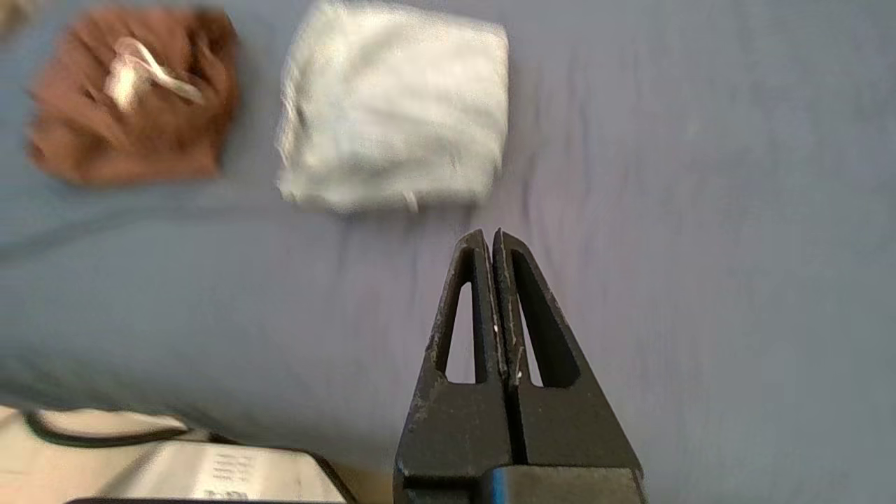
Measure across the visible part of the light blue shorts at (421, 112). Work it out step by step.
Real size ≈ 25.6 cm
Endpoints: (282, 100), (507, 120)
Apparent size = √((507 - 282)² + (120 - 100)²) = 226 px
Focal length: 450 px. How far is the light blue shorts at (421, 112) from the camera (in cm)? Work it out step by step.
Distance from the camera = focal length · real size / apparent size = 450 · 25.6 / 226 = 51.0 cm
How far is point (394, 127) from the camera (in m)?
0.494
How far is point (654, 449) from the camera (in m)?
0.436
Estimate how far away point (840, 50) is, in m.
0.557
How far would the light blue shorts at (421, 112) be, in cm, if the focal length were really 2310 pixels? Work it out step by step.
Distance from the camera = focal length · real size / apparent size = 2310 · 25.6 / 226 = 261.7 cm
